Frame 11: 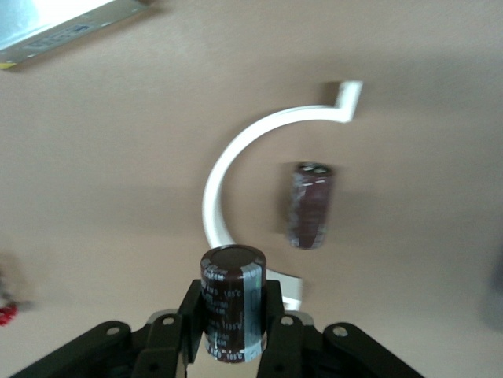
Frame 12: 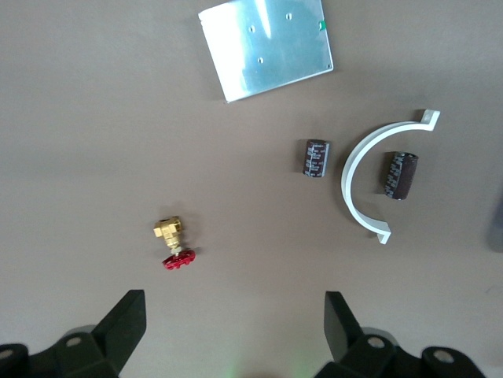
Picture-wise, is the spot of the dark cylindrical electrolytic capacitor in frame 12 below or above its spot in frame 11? above
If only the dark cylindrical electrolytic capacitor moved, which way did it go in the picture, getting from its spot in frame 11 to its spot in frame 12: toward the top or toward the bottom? toward the top
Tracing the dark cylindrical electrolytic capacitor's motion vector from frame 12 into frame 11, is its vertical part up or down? down
